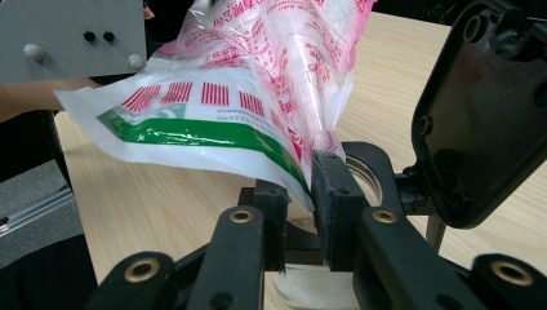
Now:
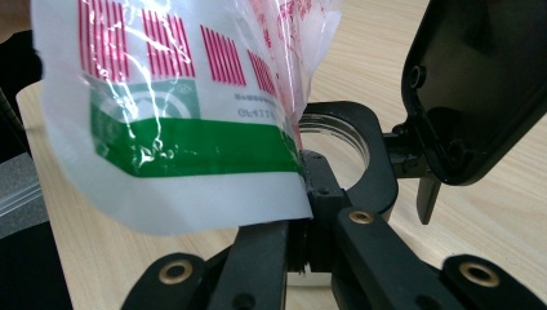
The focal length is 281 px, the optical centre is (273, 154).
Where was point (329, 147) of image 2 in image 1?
hidden
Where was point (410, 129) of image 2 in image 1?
[419, 171]
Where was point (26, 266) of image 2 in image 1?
[58, 279]
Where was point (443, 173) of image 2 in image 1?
[447, 216]
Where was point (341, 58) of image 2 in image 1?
[355, 90]
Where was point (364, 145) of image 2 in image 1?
[377, 183]
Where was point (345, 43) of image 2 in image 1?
[358, 74]
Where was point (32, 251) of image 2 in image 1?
[64, 264]
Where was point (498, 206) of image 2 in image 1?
[506, 239]
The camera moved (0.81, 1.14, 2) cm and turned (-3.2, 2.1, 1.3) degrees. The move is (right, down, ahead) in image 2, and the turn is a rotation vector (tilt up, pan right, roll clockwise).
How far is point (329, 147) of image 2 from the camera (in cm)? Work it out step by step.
Match in image 1: hidden, so can't triangulate
Depth by eye ≈ 24.5 cm
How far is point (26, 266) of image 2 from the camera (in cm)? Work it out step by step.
Match in image 1: (58, 279)
Lens distortion: small
Corrected for the turn = (58, 279) rotated by (3.2, -2.1, -1.3) degrees = (49, 269)
Shift in x = 49 - 26 = 23 px
Pixels from centre = 49 - 273 = -224 px
Depth = (focal length * move right - pixels from centre * move ahead) / shift = (281 * 0.81 - (-224) * 2) / 23 = (227.61 - (-448)) / 23 = 675.61 / 23 = 29.4 cm
